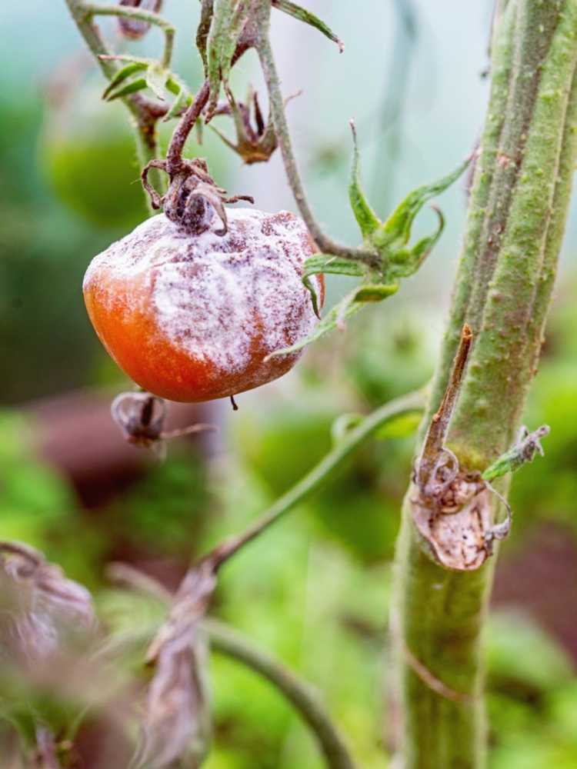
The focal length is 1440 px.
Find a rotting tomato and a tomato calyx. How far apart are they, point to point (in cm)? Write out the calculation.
Rotting tomato: pixel (204, 303), depth ≈ 31.9 cm
Tomato calyx: pixel (191, 195), depth ≈ 31.7 cm
Offset in the image plane ≈ 2.4 cm
Depth offset = 31.9 - 31.7 = 0.2 cm
Total distance = √(offset in the image plane² + depth offset²) = √(2.4² + 0.2²) = 2.4 cm
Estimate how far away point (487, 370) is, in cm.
35.6
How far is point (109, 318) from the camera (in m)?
0.32
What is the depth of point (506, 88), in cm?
34.1
